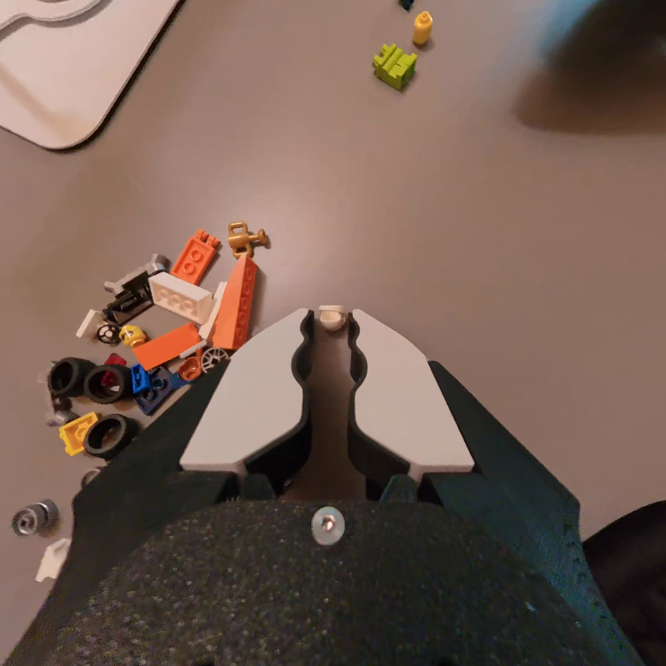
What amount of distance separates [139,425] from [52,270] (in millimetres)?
109

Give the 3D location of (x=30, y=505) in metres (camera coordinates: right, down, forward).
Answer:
(-0.164, 0.094, 0.152)

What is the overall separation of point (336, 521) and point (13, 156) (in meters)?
0.284

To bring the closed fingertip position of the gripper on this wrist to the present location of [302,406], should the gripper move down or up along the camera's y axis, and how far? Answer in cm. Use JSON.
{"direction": "down", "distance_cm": 3.0}

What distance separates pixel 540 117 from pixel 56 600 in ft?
0.810

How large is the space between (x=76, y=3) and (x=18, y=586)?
34.5 centimetres

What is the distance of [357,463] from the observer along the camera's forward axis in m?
0.075

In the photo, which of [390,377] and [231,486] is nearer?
[231,486]

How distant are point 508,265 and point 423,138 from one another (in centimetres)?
8.5

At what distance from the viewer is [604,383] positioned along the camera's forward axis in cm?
13.3

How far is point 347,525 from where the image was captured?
1.95 inches

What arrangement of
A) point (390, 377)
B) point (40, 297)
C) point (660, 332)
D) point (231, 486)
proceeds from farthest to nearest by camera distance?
point (40, 297) > point (660, 332) > point (390, 377) > point (231, 486)

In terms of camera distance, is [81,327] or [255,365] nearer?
[255,365]

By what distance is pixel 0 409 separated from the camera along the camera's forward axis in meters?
0.159

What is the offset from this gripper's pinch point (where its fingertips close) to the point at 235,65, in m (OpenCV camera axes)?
(-0.059, -0.157, 0.029)

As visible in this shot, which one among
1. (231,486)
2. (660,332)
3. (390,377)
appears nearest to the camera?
(231,486)

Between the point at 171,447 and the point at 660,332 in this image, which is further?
the point at 660,332

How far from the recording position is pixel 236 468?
62mm

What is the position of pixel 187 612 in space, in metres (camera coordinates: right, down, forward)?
(-0.021, 0.039, 0.039)

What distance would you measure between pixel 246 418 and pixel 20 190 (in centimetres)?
23.1

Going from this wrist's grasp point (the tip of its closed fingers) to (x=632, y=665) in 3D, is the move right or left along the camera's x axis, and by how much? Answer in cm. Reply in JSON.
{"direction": "right", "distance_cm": 4.3}

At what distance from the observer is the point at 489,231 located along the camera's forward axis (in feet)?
0.482

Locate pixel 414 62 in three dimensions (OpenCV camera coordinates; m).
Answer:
(0.045, -0.151, 0.155)

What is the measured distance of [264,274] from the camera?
0.155 m

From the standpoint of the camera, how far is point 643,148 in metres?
0.144

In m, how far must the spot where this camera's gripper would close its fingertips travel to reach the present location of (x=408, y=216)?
0.069

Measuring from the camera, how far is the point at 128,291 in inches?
6.10
